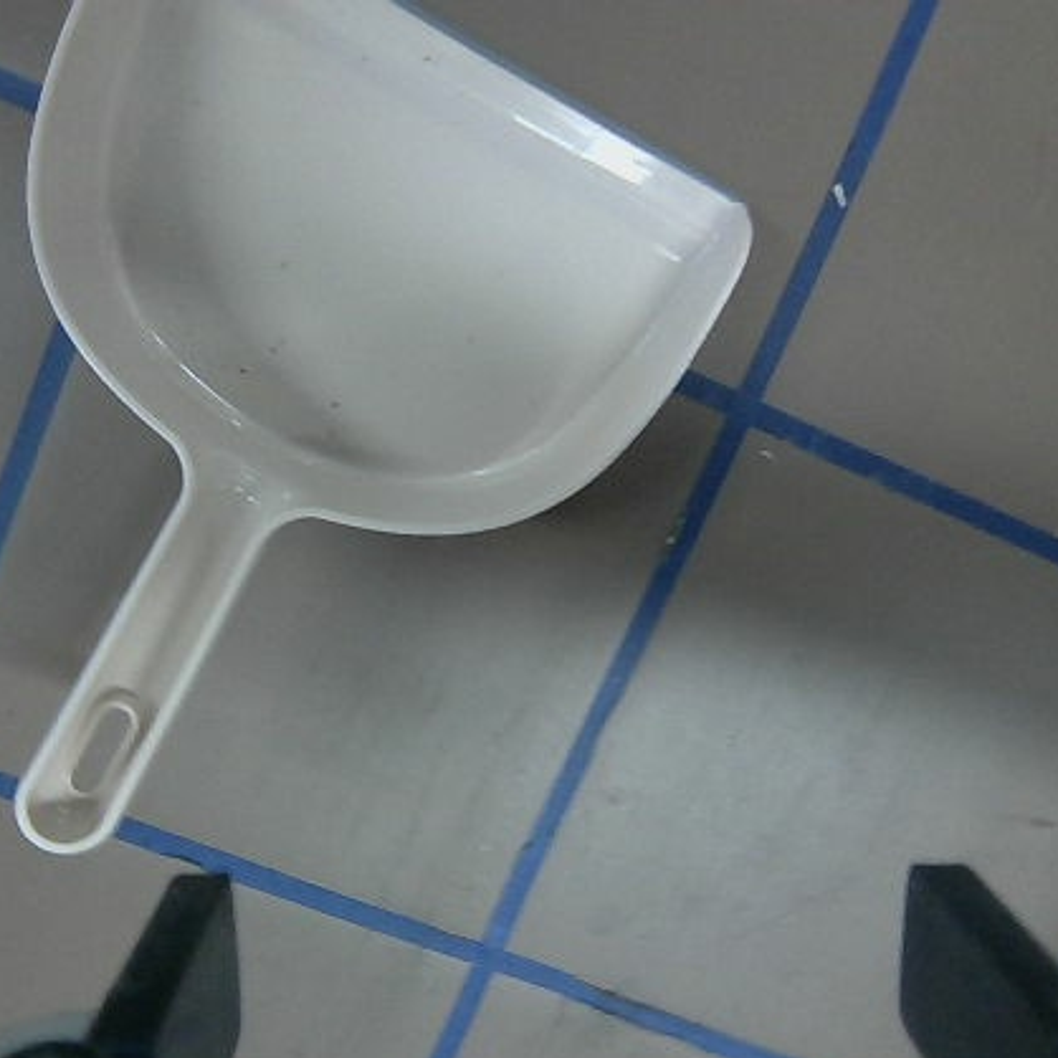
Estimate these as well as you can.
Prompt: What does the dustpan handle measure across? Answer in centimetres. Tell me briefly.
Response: Probably around 2.9 cm.

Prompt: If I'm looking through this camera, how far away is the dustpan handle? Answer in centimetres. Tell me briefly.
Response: Around 38.2 cm.

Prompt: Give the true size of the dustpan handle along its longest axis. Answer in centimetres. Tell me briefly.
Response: It's about 12.8 cm long.

